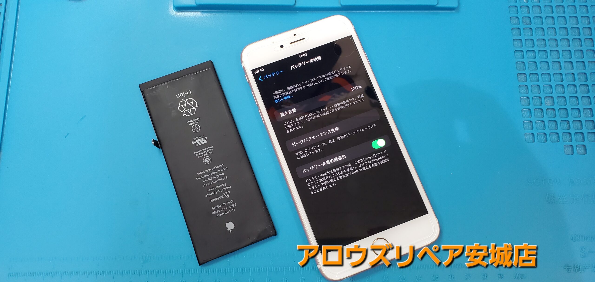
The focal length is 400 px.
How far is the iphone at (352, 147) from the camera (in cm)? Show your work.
Edge pixels: (300, 26), (387, 266)
Actual size parallel to the image plane ≈ 15.9 cm
Size in pixels = sqrt((387 - 300)^2 + (266 - 26)^2) = 255 px
Distance = focal length * actual size / size in pixels = 400 * 15.9 / 255 = 24.9 cm
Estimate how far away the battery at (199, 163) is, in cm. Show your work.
Edge pixels: (171, 73), (237, 250)
Actual size parallel to the image plane ≈ 11.7 cm
Size in pixels = sqrt((237 - 171)^2 + (250 - 73)^2) = 189 px
Distance = focal length * actual size / size in pixels = 400 * 11.7 / 189 = 24.8 cm
